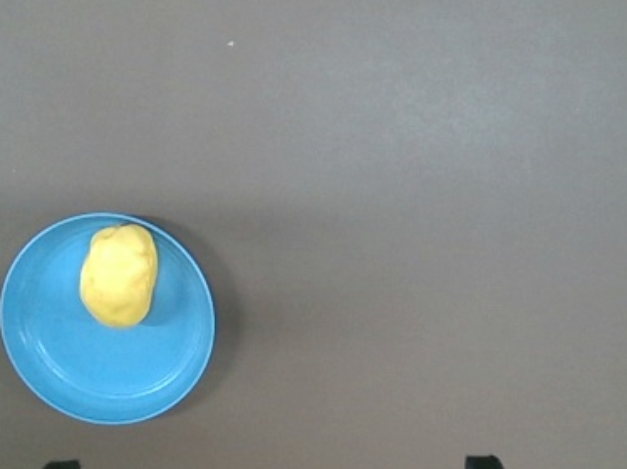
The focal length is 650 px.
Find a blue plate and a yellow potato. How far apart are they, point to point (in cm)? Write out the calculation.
Blue plate: at (103, 374), depth ≈ 61.1 cm
Yellow potato: at (118, 277), depth ≈ 54.9 cm
Difference in the image plane ≈ 10.2 cm
Depth difference = 61.1 - 54.9 = 6.2 cm
Straight-line distance = sqrt(difference in the image plane^2 + depth difference^2) = sqrt(10.2^2 + 6.2^2) = 11.9 cm
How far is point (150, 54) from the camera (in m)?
0.58
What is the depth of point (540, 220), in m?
0.59
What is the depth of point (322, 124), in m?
0.58
